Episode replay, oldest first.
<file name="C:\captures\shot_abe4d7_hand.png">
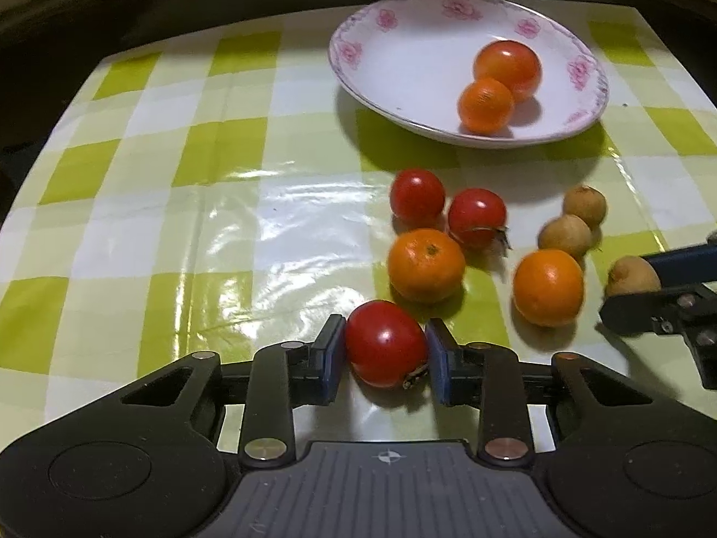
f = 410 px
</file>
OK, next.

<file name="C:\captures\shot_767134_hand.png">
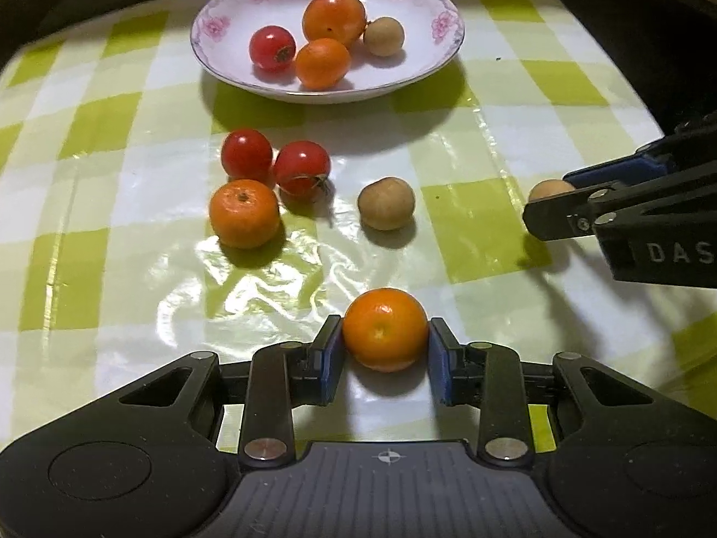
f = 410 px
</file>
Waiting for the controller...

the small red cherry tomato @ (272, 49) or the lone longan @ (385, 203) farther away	small red cherry tomato
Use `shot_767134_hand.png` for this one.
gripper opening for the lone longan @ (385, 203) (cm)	2.8
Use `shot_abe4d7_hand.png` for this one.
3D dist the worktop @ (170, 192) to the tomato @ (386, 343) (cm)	16.0
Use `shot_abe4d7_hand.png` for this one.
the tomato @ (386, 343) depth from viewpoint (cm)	13.3
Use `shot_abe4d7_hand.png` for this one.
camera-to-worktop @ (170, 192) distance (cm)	21.2
